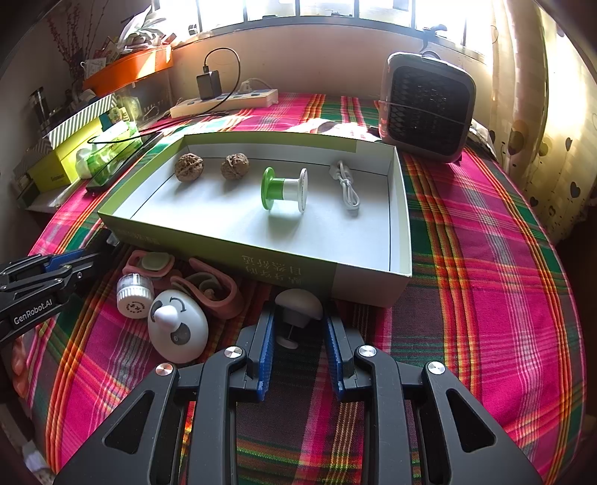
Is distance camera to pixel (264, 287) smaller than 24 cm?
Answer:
yes
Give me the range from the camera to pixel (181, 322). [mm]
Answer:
104 mm from the camera.
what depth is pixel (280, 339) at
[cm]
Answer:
The depth is 11.5 cm.
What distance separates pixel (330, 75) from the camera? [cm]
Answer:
Estimated at 43.6 cm.
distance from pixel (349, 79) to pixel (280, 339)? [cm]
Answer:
Somewhere around 57.7 cm.
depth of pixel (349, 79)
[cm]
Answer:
It's 43.4 cm away.
